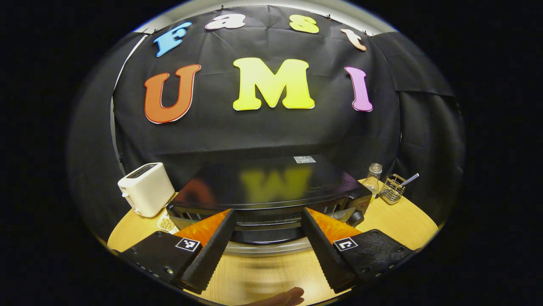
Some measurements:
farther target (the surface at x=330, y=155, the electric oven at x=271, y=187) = The surface at x=330, y=155.
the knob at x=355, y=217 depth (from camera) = 167 millimeters.
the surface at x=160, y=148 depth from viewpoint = 448 millimeters.
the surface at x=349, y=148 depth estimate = 585 millimeters.
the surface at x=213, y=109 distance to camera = 465 millimeters.
